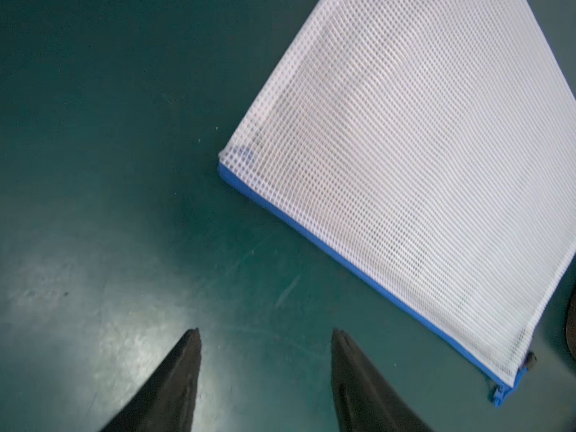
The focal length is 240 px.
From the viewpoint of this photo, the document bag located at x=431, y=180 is 0.180 meters away.
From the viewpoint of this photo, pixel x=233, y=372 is 0.147 meters away.
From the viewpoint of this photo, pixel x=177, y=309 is 0.130 meters away.
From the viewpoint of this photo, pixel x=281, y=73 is 0.132 meters away.
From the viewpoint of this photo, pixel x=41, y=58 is 0.095 meters away.
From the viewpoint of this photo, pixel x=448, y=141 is 0.182 meters away.
